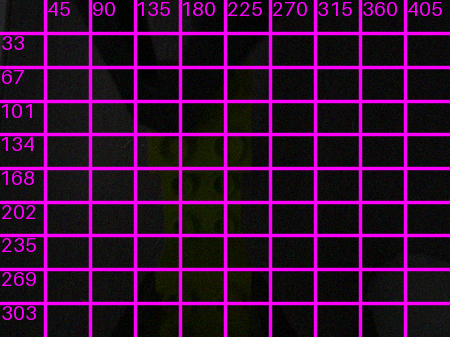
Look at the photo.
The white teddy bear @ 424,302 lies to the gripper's right.
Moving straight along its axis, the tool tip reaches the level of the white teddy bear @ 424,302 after 48 millimeters.
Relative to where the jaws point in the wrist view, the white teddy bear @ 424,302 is 84 millimeters down.
